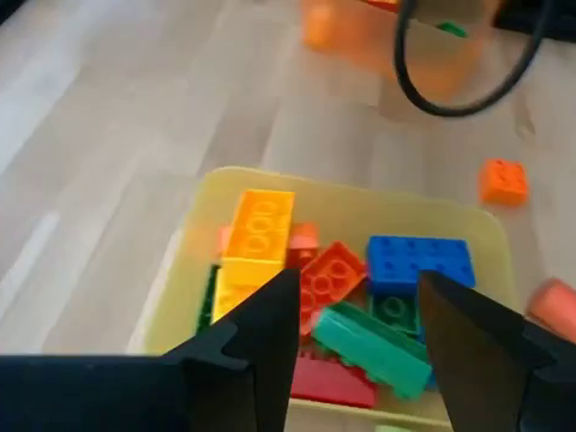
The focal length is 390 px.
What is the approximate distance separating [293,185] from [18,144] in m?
0.238

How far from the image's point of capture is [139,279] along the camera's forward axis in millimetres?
268

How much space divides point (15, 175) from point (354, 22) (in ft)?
1.054

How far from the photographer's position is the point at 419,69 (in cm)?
37.9

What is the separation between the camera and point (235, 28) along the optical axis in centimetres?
43.0

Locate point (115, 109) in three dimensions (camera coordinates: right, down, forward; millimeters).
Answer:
(-151, -94, 352)

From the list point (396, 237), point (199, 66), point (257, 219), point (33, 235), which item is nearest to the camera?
point (257, 219)

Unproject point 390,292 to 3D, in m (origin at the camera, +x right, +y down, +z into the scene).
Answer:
(0.063, 0.046, 0.232)

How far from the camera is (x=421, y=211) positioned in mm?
247

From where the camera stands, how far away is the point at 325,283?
0.805 ft

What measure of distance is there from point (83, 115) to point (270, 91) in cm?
16.6

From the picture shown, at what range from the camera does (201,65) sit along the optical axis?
0.393 m

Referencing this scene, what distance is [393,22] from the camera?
13.96 inches

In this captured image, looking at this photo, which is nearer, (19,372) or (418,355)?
(19,372)

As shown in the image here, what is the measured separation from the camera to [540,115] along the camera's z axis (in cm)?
38.6

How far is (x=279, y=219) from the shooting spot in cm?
22.5

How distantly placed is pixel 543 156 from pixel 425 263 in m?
0.219

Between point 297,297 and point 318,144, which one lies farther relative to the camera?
point 318,144

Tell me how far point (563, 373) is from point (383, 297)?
0.623ft

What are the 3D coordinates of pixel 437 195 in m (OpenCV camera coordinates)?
(0.126, -0.018, 0.321)

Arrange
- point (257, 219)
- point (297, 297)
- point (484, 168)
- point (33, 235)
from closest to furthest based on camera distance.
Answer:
1. point (297, 297)
2. point (257, 219)
3. point (33, 235)
4. point (484, 168)

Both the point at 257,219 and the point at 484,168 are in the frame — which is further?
the point at 484,168

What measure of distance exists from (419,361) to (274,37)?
367mm
